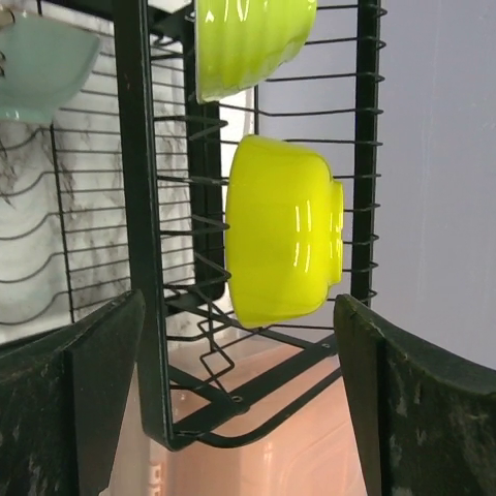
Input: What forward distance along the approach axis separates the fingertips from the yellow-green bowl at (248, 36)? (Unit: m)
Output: 0.077m.
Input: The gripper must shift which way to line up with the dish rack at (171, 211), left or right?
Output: Left.
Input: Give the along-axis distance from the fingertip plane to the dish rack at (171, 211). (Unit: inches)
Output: 10.2in.
